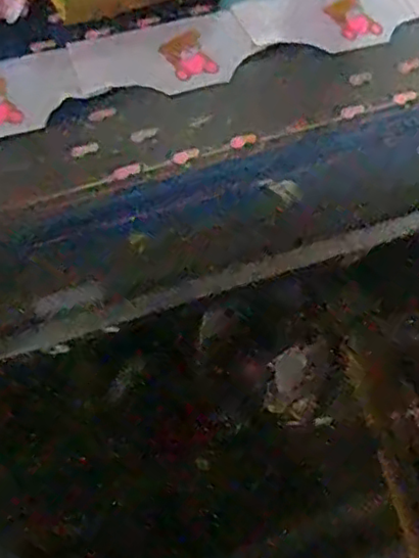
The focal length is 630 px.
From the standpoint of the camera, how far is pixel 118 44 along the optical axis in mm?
939

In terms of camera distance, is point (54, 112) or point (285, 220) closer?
point (285, 220)

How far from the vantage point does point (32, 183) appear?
782 mm

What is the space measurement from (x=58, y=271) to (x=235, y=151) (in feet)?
0.897

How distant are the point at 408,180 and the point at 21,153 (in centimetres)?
48.9

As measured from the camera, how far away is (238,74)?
91.1 cm

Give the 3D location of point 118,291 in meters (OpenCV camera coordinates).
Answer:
(-0.102, 0.015, 0.701)

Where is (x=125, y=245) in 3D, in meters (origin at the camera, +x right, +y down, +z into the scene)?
(-0.097, -0.037, 0.725)

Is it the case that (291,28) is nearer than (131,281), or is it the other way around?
(131,281)

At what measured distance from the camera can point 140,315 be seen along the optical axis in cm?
70.2

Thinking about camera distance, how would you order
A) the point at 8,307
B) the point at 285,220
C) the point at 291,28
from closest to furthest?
the point at 8,307 < the point at 285,220 < the point at 291,28

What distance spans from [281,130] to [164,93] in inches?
6.77

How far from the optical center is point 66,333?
2.213ft

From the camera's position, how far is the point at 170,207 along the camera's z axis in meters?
0.753

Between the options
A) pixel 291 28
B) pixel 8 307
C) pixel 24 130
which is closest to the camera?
pixel 8 307

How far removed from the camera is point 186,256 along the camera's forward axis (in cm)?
72.6

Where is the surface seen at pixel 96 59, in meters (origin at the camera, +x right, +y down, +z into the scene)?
(-0.158, -0.301, 0.915)

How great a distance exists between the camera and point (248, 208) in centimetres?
76.2

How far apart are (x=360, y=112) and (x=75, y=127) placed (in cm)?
37.5

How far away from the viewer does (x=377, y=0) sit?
990 millimetres

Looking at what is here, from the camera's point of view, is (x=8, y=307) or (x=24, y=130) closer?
(x=8, y=307)

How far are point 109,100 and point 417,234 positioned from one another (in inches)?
17.24

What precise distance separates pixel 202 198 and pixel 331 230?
158mm
